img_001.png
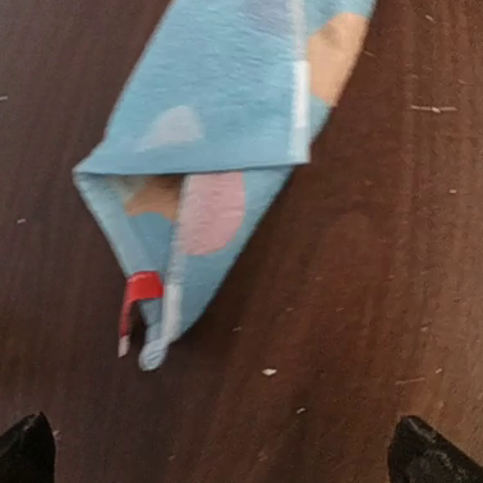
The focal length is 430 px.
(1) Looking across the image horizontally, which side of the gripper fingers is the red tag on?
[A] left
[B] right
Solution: A
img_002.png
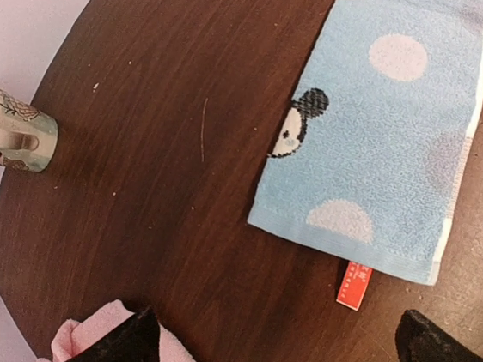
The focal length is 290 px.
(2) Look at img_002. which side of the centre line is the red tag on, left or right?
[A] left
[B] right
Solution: B
